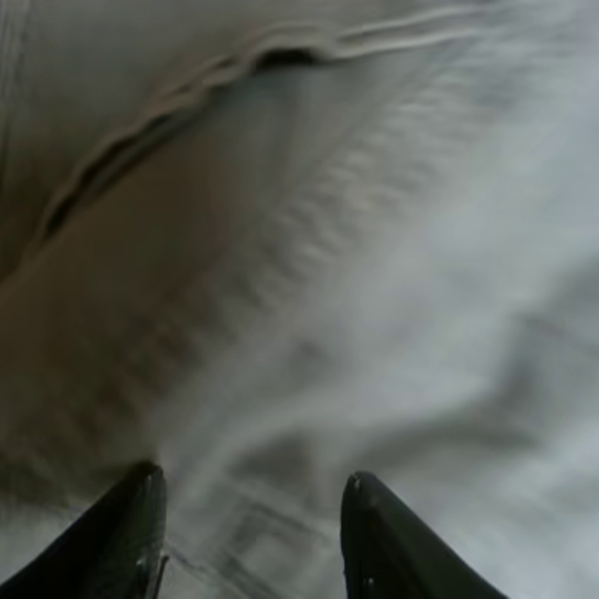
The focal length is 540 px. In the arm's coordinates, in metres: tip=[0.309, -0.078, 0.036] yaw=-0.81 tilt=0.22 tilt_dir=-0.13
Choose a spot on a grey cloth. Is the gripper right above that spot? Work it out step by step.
Grey cloth: pixel (277, 243)
Where the gripper would land: (219, 361)
Gap right in the image ≈ 0.016 m
Gap up in the image ≈ 0.032 m
Image right, in the arm's axes = (cos(yaw), sin(yaw)) = (cos(-0.81), sin(-0.81)) = (0.689, -0.724)
Image up, in the arm's axes = (-sin(yaw), cos(yaw)) = (0.724, 0.689)
Move = gap right * image right + gap up * image up = 0.016 * (0.689, -0.724) + 0.032 * (0.724, 0.689) = (0.034, 0.010) m
Goal = tip + move = (0.309, -0.078) + (0.034, 0.010) = (0.343, -0.068) m
Length of the move = sqrt(0.034^2 + 0.010^2) = 0.035 m
Lined up (within 0.02 m)? 0.035 >= 0.02, so no
